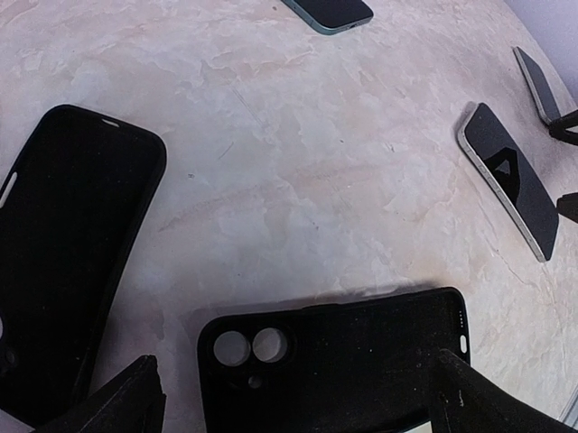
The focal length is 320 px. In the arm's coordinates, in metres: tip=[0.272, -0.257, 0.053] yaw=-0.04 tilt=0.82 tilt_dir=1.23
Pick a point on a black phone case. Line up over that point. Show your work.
Black phone case: at (349, 374)
Going straight down, the gripper lands at: (263, 359)
Gap right in the picture ~ 0.042 m
Gap up in the picture ~ -0.011 m
Picture right, in the arm's axes = (cos(yaw), sin(yaw)) = (cos(-0.04), sin(-0.04)) = (0.999, -0.040)
Picture up, in the arm's axes = (-sin(yaw), cos(yaw)) = (0.040, 0.999)
Move = gap right * picture right + gap up * picture up = 0.042 * (0.999, -0.040) + (-0.011) * (0.040, 0.999) = (0.042, -0.013) m
New position = tip + move = (0.272, -0.257) + (0.042, -0.013) = (0.314, -0.270) m
Length of the move = sqrt(0.042**2 + (-0.013)**2) = 0.044 m
Already lined up (within 0.02 m)? 0.044 >= 0.02, so no
